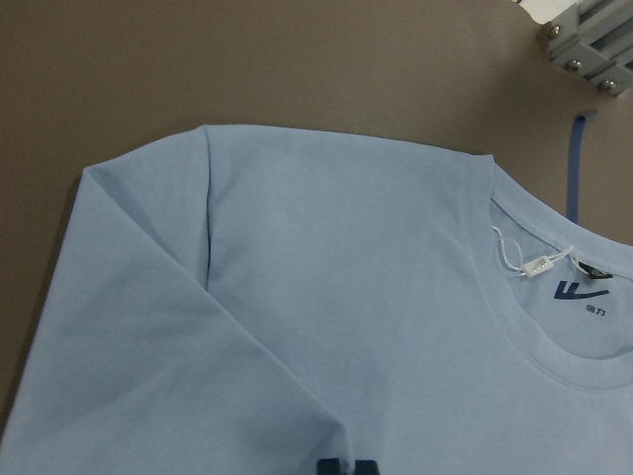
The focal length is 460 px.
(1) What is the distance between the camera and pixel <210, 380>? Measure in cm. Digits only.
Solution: 17.8
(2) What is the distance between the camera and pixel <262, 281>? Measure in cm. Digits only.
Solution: 20.3
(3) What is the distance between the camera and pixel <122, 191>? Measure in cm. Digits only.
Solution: 18.6
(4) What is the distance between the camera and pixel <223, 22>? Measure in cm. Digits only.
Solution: 22.5
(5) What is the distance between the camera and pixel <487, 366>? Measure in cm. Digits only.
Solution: 23.9
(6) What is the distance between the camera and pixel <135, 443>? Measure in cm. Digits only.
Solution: 16.7
